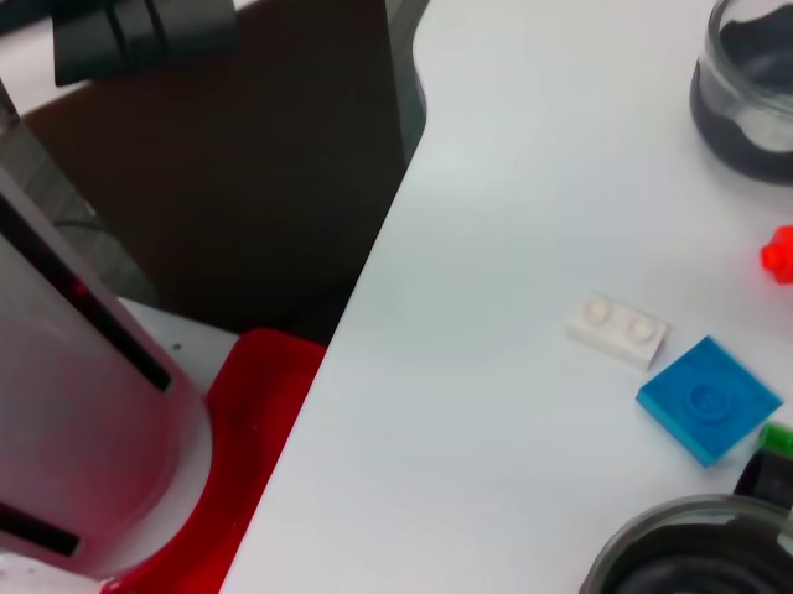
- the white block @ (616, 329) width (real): 2.0 cm.
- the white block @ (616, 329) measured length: 3.2 cm.
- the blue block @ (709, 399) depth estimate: 25.3 cm.
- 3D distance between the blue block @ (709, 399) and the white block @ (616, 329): 3.9 cm.
